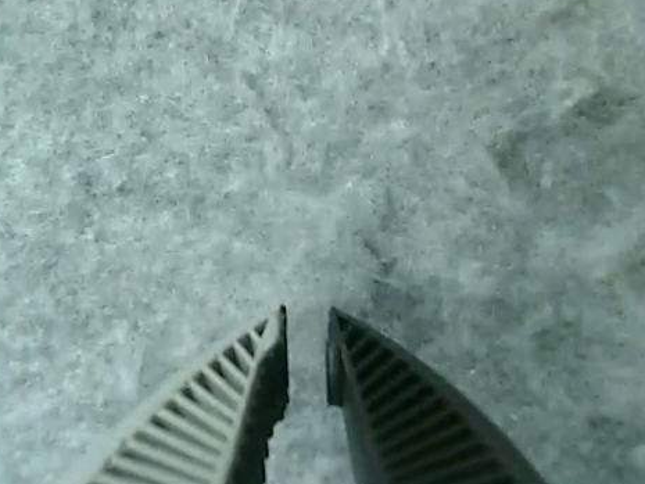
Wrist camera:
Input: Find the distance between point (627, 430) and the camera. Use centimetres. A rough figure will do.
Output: 13 cm
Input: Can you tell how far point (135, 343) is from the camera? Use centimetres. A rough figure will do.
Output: 14 cm
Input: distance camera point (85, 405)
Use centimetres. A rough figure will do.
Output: 14 cm
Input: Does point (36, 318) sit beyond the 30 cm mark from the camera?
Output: Nope
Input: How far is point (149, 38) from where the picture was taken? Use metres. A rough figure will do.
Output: 0.15 m
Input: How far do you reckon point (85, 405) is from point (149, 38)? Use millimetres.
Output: 86 mm
